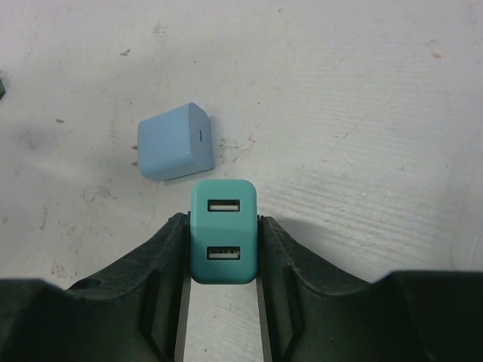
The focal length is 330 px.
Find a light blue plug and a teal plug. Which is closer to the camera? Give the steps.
Light blue plug: at (173, 133), depth: about 20.5 cm
Teal plug: at (224, 262), depth: about 12.0 cm
Compare the depths: 12.0 < 20.5
Closer: teal plug
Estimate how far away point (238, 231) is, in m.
0.123
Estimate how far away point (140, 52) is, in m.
0.280
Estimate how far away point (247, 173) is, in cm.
20.6
